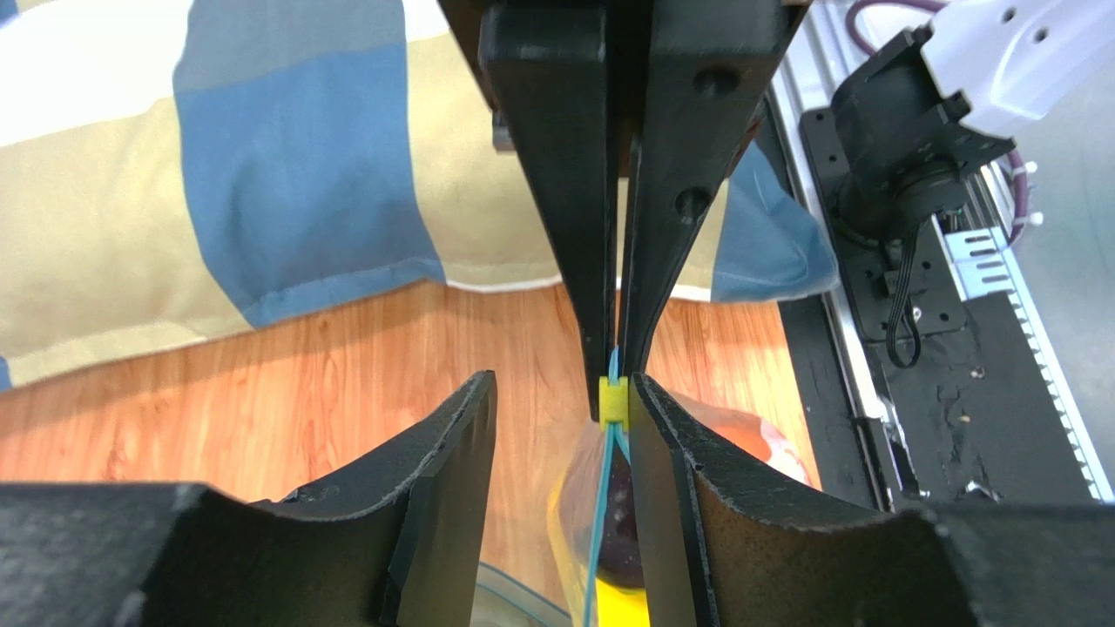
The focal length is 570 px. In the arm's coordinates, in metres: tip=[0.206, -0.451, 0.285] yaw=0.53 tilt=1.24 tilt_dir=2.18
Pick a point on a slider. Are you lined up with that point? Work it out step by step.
Slider: at (612, 399)
Where the gripper would land, going straight down: (640, 478)
Error right in the picture: about 0.010 m (measured parallel to the ground, though from here the point appears left of the landing spot)
Error up in the picture: about 0.002 m
Picture right, in the arm's axes = (cos(yaw), sin(yaw)) = (cos(0.53), sin(0.53)) = (0.863, 0.506)
Picture up, in the arm's axes = (-sin(yaw), cos(yaw)) = (-0.506, 0.863)
Move = error right * picture right + error up * picture up = 0.010 * (0.863, 0.506) + 0.002 * (-0.506, 0.863) = (0.008, 0.007) m
Goal = tip + move = (0.206, -0.451) + (0.008, 0.007) = (0.214, -0.444) m
Length of the move = sqrt(0.008^2 + 0.007^2) = 0.011 m
Lined up (within 0.02 m)? 0.011 < 0.02, so yes
